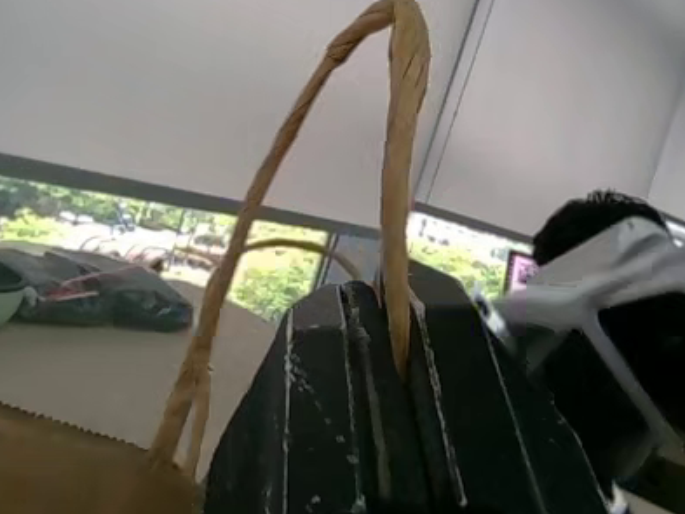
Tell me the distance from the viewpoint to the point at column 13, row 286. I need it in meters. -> ~0.585 m
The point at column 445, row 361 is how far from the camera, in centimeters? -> ~6.8 cm
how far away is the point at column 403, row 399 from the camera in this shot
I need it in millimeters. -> ~66 mm
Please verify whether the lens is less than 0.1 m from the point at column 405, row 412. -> Yes
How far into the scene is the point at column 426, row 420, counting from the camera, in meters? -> ~0.063 m
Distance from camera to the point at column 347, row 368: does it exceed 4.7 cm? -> Yes
